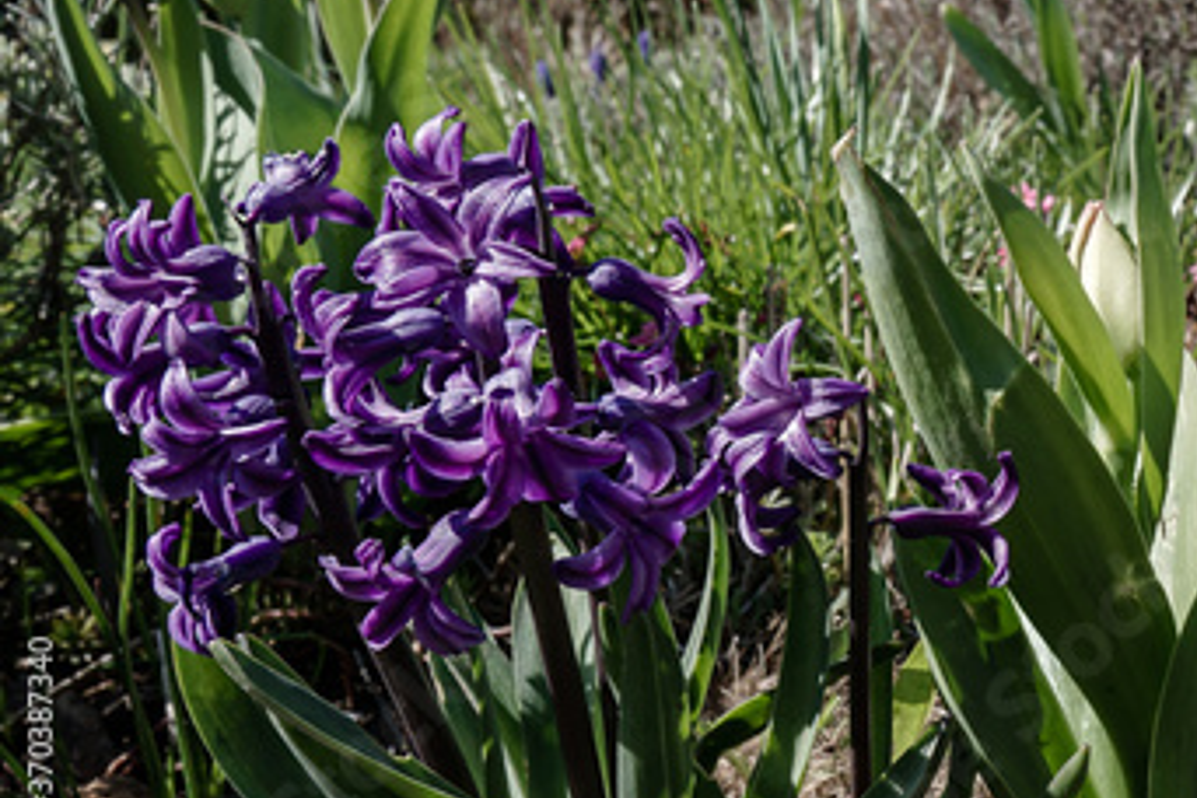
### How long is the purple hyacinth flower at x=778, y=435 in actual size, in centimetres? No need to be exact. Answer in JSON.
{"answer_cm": 5}

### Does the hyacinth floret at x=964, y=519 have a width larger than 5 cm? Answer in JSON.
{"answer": false}

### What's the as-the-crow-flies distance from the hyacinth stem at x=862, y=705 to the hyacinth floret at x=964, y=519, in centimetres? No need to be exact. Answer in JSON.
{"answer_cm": 6}

